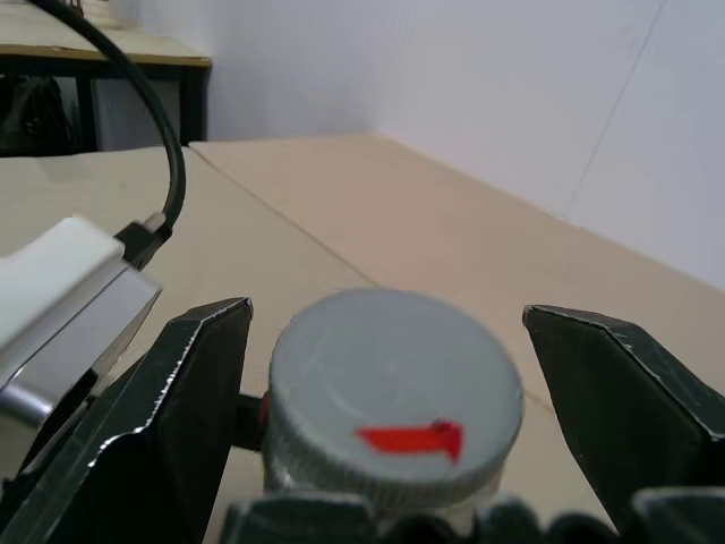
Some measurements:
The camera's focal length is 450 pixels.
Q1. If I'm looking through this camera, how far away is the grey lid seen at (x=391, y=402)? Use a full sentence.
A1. Measured from the camera, the grey lid seen at (x=391, y=402) is 7 centimetres away.

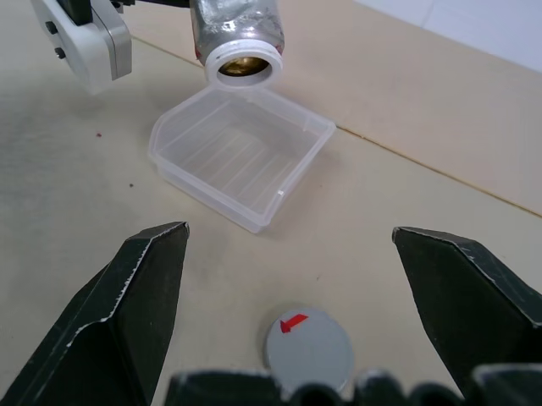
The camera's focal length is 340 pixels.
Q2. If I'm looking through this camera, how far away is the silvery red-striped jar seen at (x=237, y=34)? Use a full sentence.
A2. Measured from the camera, the silvery red-striped jar seen at (x=237, y=34) is 19 centimetres away.

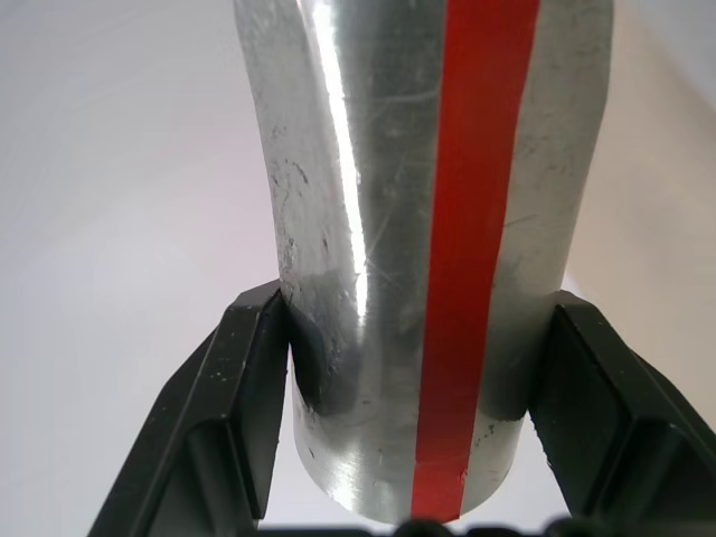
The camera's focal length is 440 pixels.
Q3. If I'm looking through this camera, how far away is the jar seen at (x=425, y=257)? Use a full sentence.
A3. Measured from the camera, the jar seen at (x=425, y=257) is 6 centimetres away.

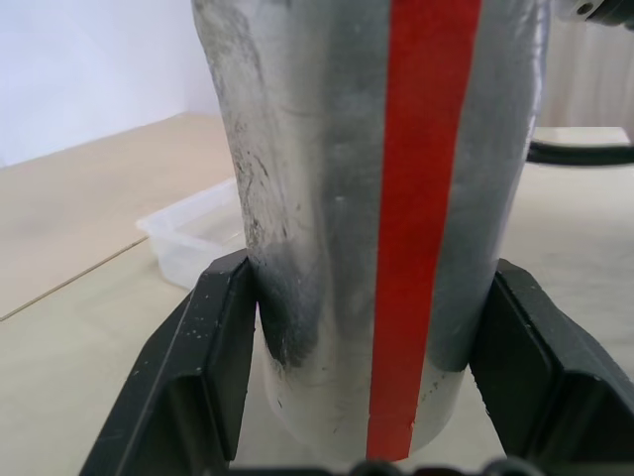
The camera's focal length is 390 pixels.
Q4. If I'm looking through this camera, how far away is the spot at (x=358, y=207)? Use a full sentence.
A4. Measured from the camera, the spot at (x=358, y=207) is 6 centimetres away.

